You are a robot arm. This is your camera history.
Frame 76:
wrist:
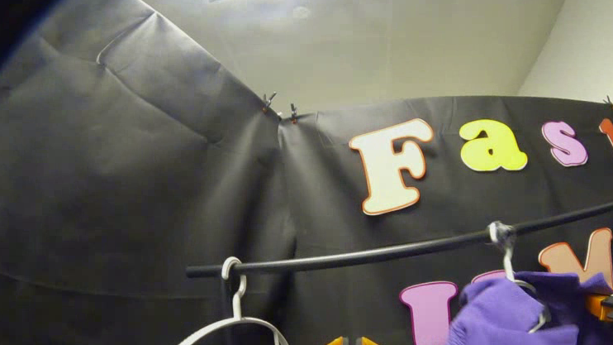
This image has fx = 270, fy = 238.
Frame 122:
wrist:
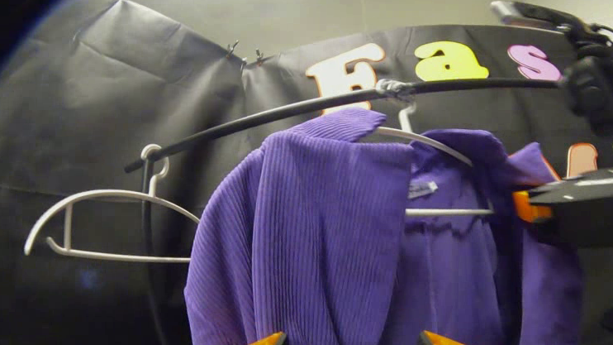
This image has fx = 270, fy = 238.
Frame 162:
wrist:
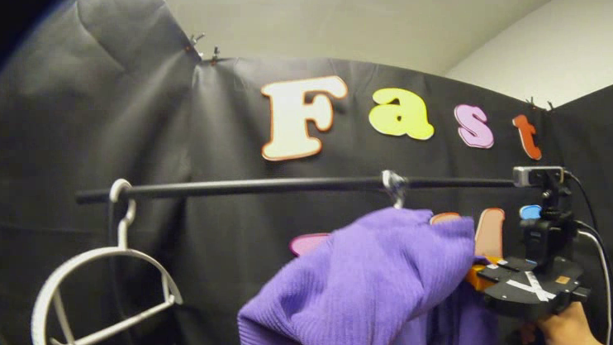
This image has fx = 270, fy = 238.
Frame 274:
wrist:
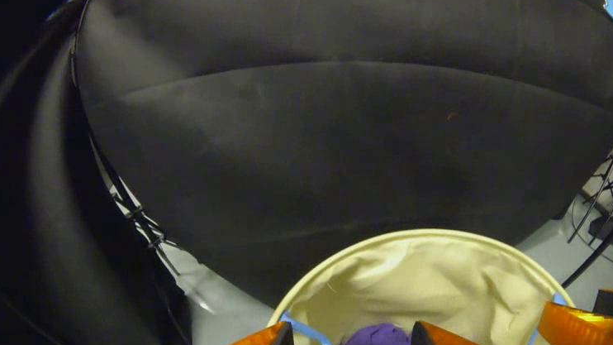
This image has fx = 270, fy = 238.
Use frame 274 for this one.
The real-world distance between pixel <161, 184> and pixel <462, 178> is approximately 23.1 in.
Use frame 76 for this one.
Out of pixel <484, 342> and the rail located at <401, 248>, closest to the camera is pixel <484, 342>.
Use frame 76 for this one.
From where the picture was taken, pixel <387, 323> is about 20.8 in away.
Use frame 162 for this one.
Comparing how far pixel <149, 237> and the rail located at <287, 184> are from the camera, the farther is pixel <149, 237>.
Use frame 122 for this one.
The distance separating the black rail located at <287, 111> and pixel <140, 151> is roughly 15.1 in.
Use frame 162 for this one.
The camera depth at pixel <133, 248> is 16.9 in.
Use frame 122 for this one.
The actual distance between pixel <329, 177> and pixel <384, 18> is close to 83.2 in.
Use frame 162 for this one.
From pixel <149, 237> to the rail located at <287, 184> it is 15.2 in.
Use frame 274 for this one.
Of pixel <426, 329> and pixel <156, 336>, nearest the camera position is pixel <426, 329>.
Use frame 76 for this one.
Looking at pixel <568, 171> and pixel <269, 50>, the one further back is pixel <269, 50>.
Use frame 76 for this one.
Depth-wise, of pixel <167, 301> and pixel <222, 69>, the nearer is pixel <167, 301>.
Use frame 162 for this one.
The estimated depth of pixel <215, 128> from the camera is 30.3 in.
